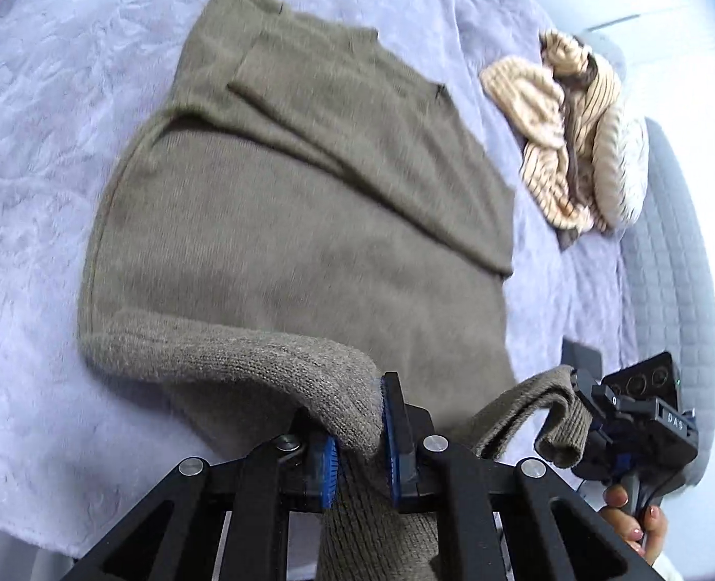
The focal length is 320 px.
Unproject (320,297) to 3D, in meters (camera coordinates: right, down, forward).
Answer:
(-0.026, 0.005, 0.226)

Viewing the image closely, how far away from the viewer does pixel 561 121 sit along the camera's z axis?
0.55m

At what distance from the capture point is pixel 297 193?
0.23 meters

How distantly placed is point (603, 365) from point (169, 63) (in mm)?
944

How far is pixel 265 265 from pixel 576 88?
0.84 m

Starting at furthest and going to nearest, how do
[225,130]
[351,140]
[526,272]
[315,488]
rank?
[526,272]
[351,140]
[225,130]
[315,488]

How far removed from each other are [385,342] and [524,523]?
0.21 meters

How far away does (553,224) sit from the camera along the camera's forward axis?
1.892 feet

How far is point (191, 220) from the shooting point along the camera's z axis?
176 millimetres

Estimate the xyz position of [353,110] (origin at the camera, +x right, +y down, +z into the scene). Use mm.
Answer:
(-4, -173, 270)

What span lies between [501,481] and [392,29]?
49.5 cm

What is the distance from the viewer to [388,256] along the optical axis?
0.905 ft

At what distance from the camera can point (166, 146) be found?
16.2 centimetres

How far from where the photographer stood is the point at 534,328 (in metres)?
0.47

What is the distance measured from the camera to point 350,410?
91 mm

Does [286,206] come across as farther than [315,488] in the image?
Yes

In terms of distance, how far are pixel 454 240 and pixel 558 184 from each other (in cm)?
51.1

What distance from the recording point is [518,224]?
471mm

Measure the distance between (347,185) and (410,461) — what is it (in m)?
0.23

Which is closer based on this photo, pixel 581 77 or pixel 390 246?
pixel 390 246

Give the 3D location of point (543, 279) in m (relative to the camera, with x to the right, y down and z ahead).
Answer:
(0.344, -0.022, 0.518)

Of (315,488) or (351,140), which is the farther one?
(351,140)

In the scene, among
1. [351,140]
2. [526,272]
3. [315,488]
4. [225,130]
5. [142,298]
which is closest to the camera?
[315,488]
